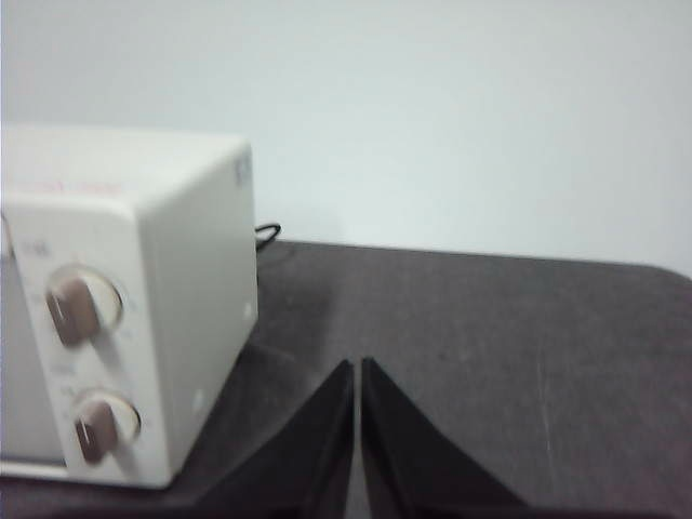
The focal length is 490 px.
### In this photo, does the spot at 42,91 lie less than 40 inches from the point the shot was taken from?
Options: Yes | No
Yes

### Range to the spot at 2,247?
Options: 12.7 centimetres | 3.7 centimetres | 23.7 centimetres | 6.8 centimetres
23.7 centimetres

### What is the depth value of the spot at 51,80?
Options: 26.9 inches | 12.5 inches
26.9 inches

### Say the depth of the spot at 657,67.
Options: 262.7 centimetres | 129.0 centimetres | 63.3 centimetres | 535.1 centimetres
63.3 centimetres

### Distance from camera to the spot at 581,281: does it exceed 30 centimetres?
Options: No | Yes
Yes

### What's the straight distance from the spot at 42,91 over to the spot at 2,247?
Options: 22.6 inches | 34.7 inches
22.6 inches

